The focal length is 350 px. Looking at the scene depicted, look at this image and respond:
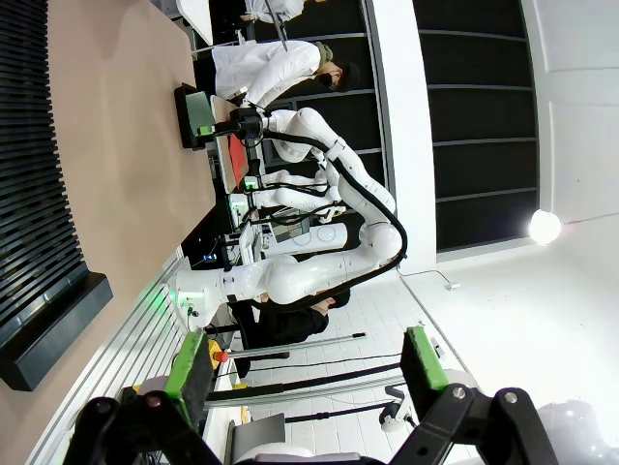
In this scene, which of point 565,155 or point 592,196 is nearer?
point 592,196

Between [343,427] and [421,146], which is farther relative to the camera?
[421,146]

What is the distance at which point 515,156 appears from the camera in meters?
5.22

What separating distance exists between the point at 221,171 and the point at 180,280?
1121 mm

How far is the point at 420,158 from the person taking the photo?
493.4 centimetres

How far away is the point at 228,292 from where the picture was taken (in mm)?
1062

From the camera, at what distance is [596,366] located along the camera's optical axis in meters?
2.65

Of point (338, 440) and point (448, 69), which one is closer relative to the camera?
point (338, 440)

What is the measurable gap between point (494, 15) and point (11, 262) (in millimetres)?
6447

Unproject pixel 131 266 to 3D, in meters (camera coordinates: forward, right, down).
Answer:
(0.507, -0.282, 0.046)

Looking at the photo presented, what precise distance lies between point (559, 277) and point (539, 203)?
1776 mm

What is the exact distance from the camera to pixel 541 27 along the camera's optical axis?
409.0cm

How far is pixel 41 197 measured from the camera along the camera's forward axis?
0.901ft

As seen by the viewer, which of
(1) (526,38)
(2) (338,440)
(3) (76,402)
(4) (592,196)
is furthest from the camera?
(1) (526,38)

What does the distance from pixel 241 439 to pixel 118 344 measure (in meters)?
0.67

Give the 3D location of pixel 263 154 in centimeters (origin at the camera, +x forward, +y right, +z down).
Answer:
(497.2, -66.2, -120.8)

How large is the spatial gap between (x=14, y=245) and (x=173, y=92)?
2.335ft

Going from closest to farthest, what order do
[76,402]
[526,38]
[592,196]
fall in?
[76,402] < [592,196] < [526,38]

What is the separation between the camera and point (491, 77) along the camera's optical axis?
15.566 ft

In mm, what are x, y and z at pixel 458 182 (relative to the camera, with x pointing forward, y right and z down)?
(5319, 2442, -898)

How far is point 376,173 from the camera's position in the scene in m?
5.26

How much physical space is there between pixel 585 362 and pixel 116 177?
167.67 inches

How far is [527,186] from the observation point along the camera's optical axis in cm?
542.7
